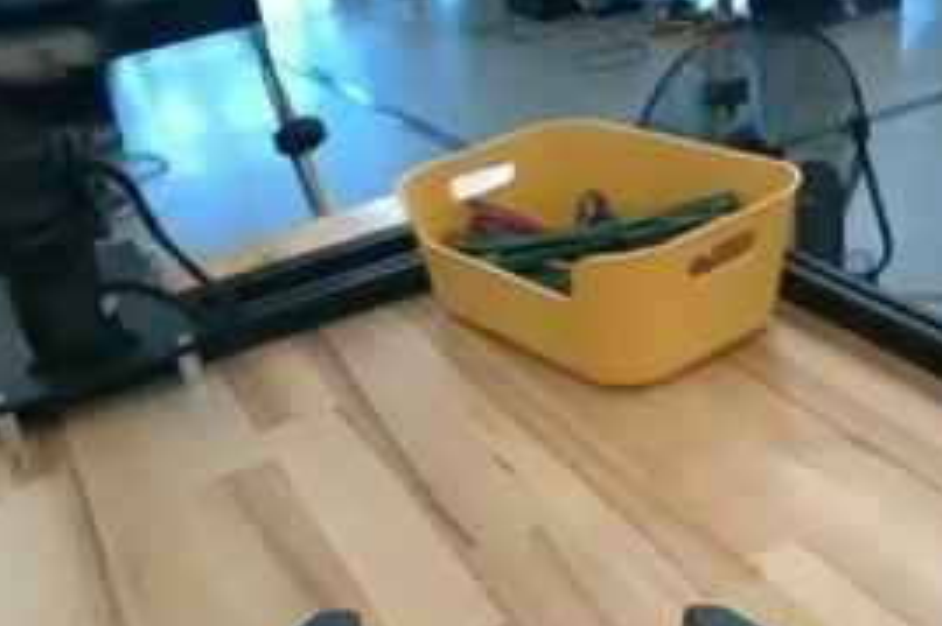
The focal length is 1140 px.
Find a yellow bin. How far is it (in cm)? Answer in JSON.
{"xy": [677, 299], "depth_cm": 54.5}
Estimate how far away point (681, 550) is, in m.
0.46
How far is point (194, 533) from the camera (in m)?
0.52
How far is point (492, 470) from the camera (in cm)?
52.9
